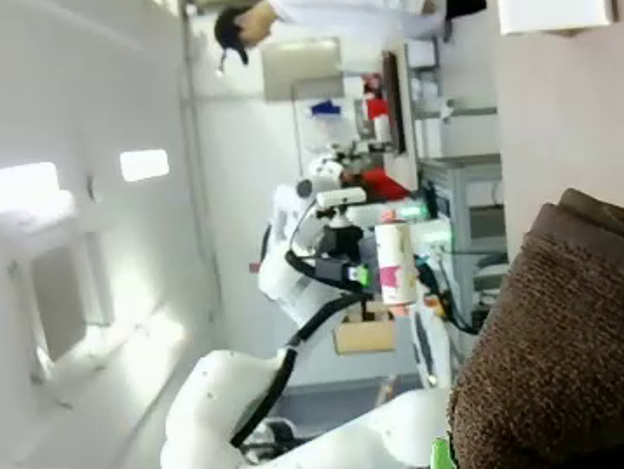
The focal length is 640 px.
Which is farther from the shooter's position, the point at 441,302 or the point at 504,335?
the point at 441,302

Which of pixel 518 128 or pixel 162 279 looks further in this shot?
pixel 162 279

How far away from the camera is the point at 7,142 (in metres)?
2.70

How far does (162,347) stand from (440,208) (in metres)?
2.72

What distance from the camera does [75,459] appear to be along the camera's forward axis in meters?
2.86

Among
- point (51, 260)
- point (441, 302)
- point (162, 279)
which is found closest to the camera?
point (441, 302)

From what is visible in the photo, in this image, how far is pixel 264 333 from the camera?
5917mm

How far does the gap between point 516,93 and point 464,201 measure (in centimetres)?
137.0

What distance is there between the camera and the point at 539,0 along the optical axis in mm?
559

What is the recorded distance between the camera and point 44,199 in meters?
3.02

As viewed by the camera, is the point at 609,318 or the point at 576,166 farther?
the point at 576,166

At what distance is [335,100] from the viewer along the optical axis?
237.31 inches

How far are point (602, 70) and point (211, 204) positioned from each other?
5493mm

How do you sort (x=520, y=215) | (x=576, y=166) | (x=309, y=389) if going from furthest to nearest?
1. (x=309, y=389)
2. (x=520, y=215)
3. (x=576, y=166)

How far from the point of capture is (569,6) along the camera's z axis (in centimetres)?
54.6

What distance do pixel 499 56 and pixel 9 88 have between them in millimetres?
2520

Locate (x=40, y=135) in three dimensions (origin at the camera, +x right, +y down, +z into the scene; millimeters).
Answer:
(-1376, -522, 3026)

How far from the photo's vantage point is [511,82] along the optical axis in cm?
90.0

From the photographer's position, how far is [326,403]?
5663 millimetres

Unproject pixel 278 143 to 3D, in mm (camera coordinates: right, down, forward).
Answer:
(-326, -862, 6001)

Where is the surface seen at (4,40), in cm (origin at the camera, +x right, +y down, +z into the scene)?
(-145.9, -93.7, 270.0)

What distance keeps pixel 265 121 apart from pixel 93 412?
355.6 cm

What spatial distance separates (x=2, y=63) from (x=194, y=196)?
314.7 cm
